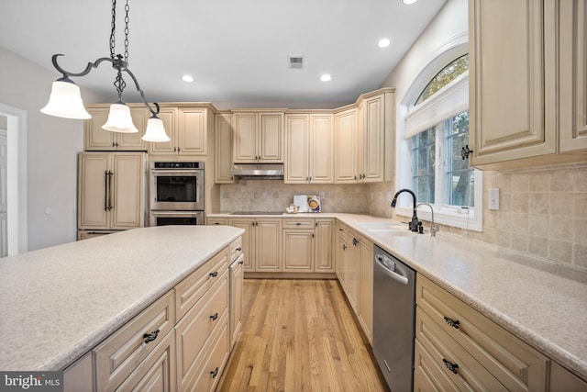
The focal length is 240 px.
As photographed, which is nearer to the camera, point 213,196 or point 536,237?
point 536,237

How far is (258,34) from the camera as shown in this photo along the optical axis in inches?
89.2

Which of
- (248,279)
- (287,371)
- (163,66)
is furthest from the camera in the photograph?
(248,279)

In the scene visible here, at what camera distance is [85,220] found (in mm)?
3309

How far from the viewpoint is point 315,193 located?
3.96m

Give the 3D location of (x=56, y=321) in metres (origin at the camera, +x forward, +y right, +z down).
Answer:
(0.57, -0.57, 0.30)

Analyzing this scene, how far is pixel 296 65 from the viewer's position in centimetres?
281

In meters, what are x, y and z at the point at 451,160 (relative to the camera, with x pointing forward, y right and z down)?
(2.00, 1.34, -0.30)

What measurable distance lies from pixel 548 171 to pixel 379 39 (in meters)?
1.91

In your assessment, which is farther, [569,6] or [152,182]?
[152,182]

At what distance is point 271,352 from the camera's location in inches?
71.6

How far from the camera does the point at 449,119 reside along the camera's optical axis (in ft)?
6.64

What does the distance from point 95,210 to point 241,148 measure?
7.23ft

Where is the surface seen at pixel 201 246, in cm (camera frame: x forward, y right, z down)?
(137, -53, 29)

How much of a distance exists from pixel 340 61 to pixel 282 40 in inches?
29.5

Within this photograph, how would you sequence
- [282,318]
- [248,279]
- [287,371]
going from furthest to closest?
[248,279] → [282,318] → [287,371]

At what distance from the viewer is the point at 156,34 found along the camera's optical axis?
2291mm

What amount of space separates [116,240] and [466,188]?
98.1 inches

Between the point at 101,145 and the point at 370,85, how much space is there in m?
3.93

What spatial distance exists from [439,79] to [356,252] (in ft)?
6.03

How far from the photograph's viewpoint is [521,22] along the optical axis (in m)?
0.92

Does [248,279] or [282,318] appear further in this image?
[248,279]

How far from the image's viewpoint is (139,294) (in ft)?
2.39
